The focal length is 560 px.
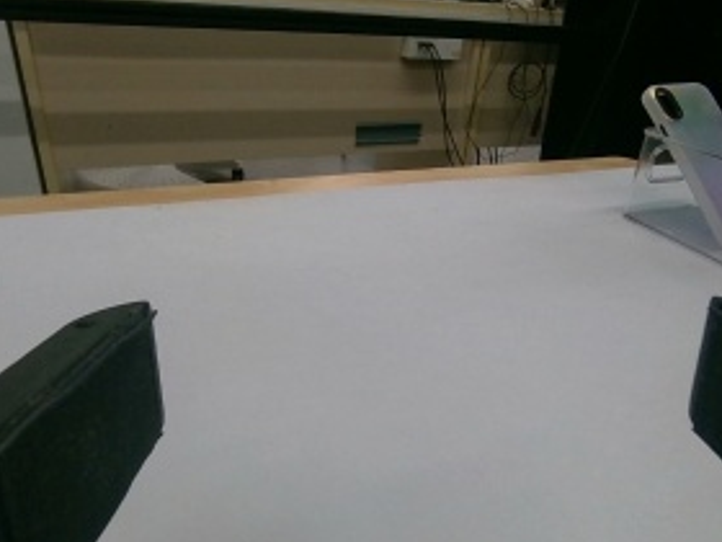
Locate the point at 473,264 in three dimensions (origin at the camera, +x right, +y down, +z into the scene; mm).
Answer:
(74, -4, 373)

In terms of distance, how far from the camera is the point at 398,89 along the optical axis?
1.562 meters

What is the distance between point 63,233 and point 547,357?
309 millimetres

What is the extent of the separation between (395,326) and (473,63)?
147.6 centimetres

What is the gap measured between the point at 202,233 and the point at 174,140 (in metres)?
1.110

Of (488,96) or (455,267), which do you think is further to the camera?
(488,96)

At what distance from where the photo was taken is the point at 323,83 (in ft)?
4.825

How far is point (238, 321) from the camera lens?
11.47 inches

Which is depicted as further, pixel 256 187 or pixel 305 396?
pixel 256 187

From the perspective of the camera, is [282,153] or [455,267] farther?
[282,153]

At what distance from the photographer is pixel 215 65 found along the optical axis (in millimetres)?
1345

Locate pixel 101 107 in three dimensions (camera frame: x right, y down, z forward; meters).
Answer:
(-0.593, -0.374, 1.291)

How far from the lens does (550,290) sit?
34.8 cm

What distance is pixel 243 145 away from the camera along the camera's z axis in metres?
1.473

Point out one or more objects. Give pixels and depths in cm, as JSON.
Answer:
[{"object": "phone", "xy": [712, 169], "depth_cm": 40.2}]

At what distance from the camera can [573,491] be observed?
20.5cm

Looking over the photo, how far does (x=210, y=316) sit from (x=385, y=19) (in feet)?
3.358

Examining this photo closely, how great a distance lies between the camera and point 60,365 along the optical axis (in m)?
0.070
